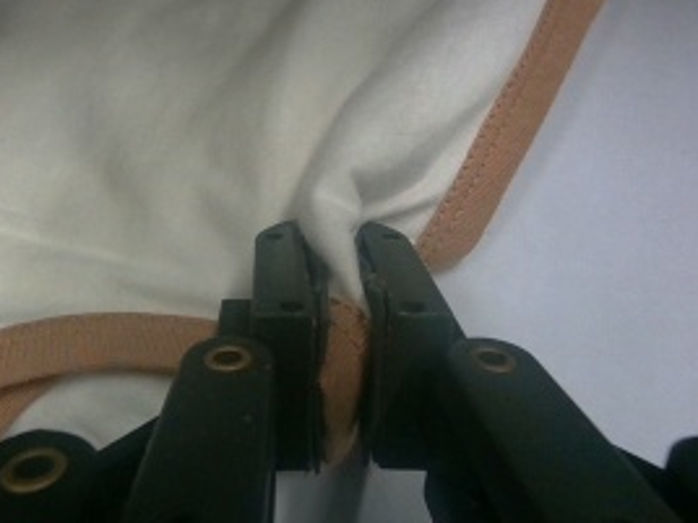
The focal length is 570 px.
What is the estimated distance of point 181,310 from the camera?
0.314 feet

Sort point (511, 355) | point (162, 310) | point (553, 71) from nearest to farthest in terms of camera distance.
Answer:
point (511, 355), point (162, 310), point (553, 71)

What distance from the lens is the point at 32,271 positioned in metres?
0.100

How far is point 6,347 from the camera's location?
0.289ft

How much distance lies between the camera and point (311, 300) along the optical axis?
0.080 meters

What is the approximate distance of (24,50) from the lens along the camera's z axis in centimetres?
13.4

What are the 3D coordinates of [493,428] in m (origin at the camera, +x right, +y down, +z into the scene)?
(0.015, 0.017, 0.061)

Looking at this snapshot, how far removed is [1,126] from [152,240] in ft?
0.178

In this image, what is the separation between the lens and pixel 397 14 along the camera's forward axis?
0.129 m

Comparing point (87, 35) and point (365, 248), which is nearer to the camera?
point (365, 248)

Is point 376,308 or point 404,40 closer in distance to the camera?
point 376,308

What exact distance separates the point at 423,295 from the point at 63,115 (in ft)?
0.309

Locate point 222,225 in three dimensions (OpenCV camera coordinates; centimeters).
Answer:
(-2.4, -0.7, 10.3)

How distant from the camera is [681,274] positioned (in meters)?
0.116

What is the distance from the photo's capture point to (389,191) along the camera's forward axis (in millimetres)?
105

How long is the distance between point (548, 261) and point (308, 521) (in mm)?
67

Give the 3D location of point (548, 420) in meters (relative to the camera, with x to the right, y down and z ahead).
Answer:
(0.021, 0.017, 0.063)

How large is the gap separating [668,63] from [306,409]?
118 millimetres

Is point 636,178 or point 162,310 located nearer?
point 162,310

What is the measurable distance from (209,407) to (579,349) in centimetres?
7.5

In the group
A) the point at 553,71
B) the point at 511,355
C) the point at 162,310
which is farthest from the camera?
the point at 553,71

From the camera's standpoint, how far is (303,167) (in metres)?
0.108

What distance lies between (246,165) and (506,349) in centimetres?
6.0
